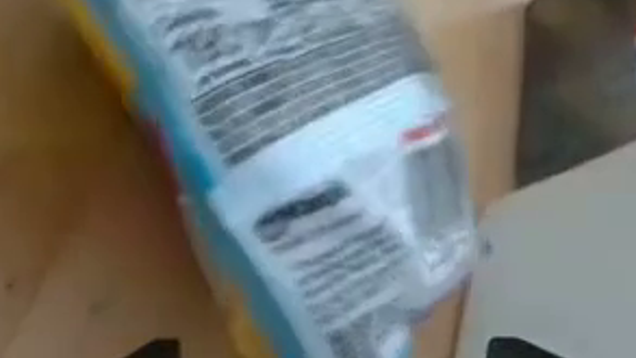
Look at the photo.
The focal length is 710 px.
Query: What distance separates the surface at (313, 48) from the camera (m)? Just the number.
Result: 0.126
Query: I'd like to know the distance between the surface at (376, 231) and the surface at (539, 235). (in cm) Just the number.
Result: 14.9
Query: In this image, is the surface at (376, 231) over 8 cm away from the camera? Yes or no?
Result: yes
